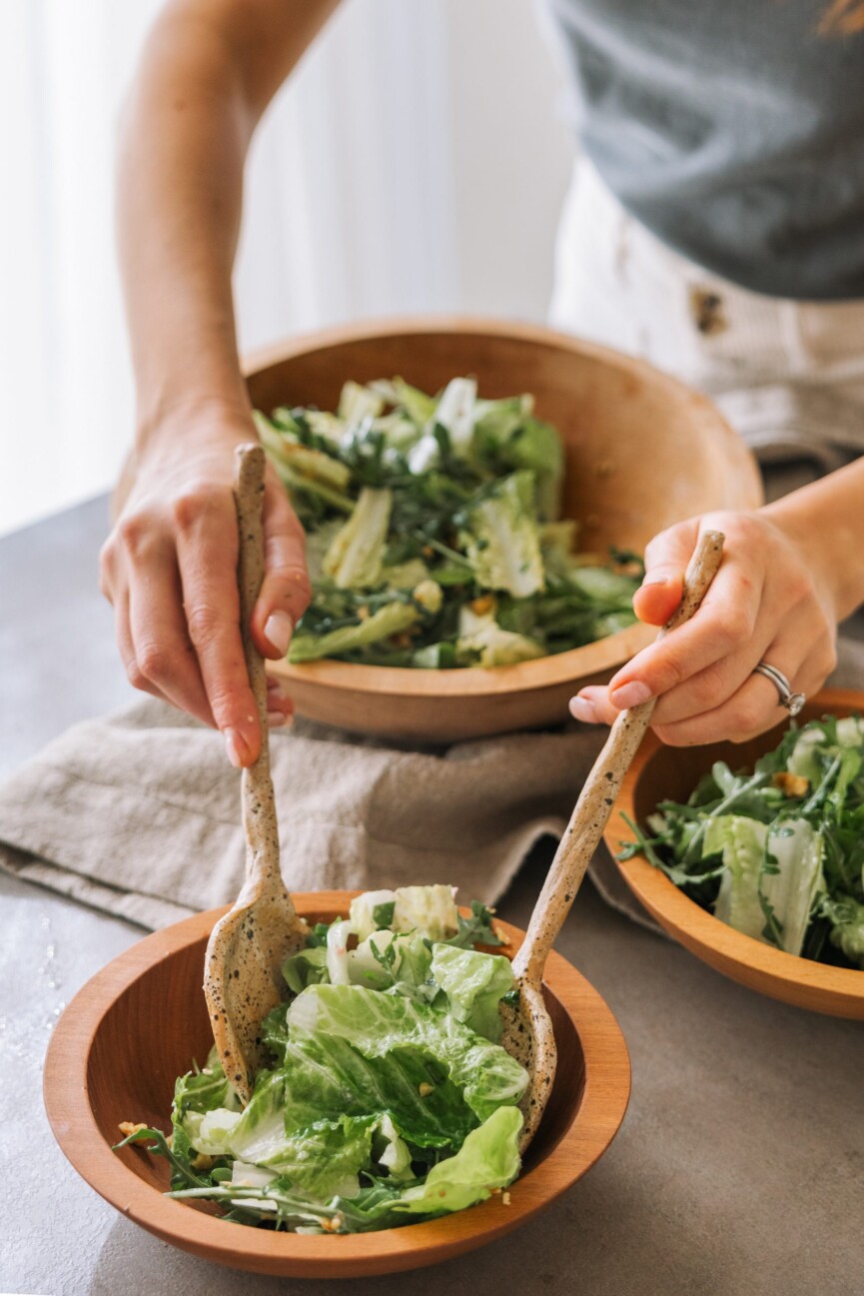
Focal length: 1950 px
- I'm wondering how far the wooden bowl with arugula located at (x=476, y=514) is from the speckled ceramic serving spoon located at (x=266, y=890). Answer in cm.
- 30.9 centimeters
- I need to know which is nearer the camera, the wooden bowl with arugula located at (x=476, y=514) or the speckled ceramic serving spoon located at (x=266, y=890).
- the speckled ceramic serving spoon
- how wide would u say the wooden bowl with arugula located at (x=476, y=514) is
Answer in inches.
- 9.9 inches
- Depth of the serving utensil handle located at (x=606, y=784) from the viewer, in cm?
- 67.5 centimeters
